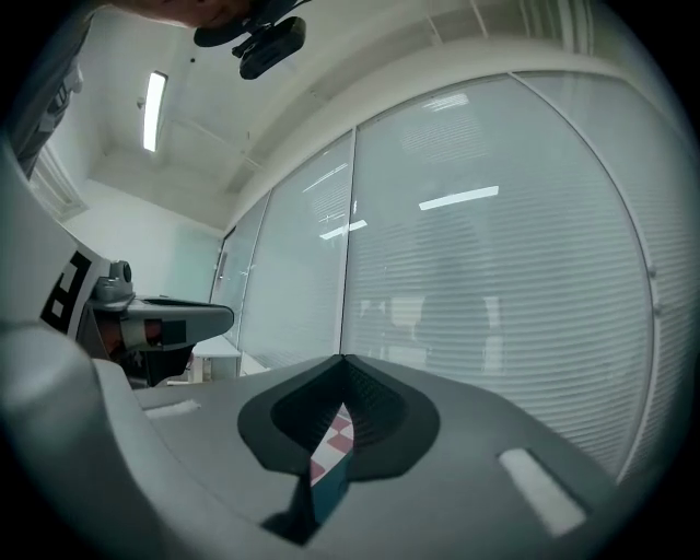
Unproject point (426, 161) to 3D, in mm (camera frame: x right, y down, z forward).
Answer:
(299, -461, 545)

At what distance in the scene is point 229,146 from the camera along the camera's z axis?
1579mm

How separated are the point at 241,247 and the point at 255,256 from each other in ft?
1.74

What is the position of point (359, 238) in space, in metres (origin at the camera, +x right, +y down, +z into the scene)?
(0.035, -0.156, 0.662)

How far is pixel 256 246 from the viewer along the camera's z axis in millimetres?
1303

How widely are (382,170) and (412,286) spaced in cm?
54.6

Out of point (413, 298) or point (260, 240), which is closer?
point (413, 298)

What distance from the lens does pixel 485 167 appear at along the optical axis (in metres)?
0.41

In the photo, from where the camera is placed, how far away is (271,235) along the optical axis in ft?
3.80

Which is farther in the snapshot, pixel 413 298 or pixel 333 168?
pixel 333 168

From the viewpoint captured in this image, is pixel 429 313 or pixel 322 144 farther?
pixel 322 144

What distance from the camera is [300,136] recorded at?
57.11 inches

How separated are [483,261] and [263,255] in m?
1.31

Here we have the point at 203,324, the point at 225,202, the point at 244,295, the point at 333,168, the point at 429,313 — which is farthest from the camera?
the point at 225,202

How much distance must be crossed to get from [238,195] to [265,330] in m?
3.03

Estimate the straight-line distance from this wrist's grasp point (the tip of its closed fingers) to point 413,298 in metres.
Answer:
0.43

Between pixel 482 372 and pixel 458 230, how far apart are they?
40.6 centimetres

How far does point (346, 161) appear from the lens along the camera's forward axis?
2.769 feet

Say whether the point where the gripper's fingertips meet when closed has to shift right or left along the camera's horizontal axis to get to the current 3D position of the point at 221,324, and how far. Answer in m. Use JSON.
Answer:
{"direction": "left", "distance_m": 0.103}

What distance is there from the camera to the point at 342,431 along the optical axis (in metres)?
0.40

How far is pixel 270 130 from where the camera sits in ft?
5.48

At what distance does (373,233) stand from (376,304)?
0.27 meters

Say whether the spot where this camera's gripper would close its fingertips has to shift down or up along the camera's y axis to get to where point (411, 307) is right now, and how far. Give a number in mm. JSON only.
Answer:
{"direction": "down", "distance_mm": 40}

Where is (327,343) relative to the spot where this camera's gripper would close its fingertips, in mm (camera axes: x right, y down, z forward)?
(-86, 215, 526)

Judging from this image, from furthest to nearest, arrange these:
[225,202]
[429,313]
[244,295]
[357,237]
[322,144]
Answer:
[225,202] → [244,295] → [322,144] → [357,237] → [429,313]

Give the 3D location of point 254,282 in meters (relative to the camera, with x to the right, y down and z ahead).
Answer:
(-0.741, 0.042, 1.165)

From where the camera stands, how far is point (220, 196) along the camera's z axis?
2491 millimetres
